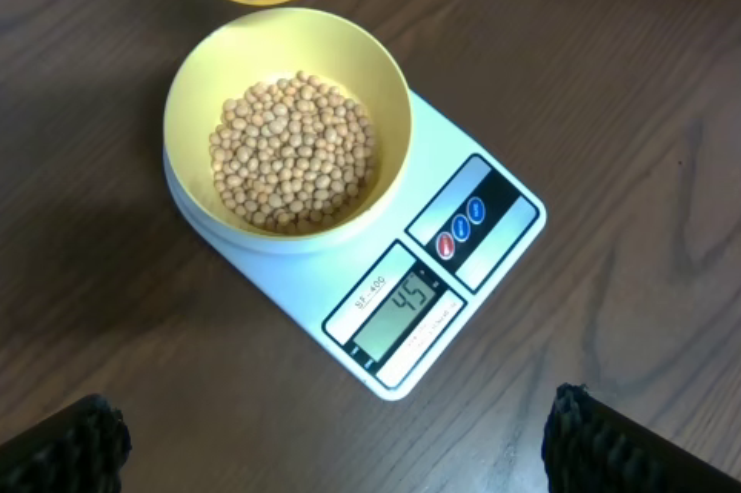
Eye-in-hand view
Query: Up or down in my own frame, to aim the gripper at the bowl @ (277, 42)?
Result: Up
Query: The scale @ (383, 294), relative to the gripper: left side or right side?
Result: Right
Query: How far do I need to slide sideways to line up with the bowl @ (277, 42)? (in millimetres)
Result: Left by 32 mm
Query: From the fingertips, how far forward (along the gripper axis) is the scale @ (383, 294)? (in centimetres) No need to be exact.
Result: Approximately 17 cm
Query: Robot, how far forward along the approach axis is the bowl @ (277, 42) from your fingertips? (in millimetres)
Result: Approximately 221 mm
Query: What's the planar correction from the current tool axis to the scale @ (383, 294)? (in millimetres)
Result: Right by 27 mm, then down by 76 mm
